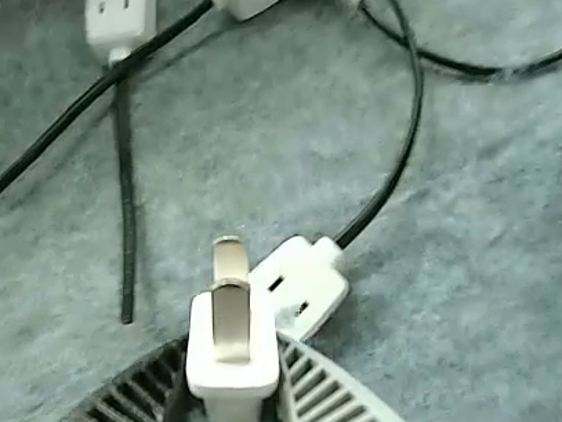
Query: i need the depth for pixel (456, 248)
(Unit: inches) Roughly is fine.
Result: 9 inches
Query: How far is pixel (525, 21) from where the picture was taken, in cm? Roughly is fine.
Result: 28 centimetres
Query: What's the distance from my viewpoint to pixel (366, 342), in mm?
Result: 221 millimetres
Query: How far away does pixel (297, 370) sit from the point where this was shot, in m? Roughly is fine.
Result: 0.11 metres
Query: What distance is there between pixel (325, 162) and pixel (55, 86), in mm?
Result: 139 millimetres
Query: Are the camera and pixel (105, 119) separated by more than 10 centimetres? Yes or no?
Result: yes
